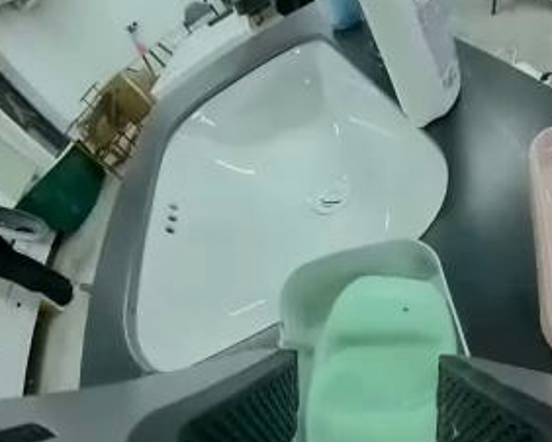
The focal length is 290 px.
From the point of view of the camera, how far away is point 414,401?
87 mm

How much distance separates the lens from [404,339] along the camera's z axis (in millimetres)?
94

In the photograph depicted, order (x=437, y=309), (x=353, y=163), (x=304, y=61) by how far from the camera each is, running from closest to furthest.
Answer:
(x=437, y=309), (x=353, y=163), (x=304, y=61)

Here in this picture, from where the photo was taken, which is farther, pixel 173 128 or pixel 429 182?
pixel 173 128

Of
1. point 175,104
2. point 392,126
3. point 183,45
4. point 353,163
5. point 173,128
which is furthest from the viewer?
point 183,45

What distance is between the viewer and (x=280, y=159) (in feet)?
1.555

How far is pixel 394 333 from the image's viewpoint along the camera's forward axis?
9.6 cm

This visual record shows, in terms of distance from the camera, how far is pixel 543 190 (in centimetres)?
10.5

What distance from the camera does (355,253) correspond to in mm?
135

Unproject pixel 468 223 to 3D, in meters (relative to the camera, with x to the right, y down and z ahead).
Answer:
(0.101, 0.002, 0.136)

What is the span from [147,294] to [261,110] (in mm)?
341

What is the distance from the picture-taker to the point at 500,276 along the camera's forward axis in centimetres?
11.3

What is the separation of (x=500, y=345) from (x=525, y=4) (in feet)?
8.061

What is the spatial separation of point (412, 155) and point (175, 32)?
204.60 inches

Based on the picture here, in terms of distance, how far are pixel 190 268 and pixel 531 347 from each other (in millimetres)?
327

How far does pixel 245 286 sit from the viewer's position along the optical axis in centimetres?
34.1

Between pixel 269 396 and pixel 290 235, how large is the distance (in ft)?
1.048

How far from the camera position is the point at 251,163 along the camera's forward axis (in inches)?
18.91

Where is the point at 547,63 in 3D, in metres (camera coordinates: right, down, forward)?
(1.277, -0.805, 0.952)

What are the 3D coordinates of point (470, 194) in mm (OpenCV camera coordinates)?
(109, -15, 143)

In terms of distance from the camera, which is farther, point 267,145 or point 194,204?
point 267,145

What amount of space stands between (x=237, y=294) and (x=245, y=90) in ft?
1.119

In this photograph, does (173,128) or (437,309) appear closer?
(437,309)
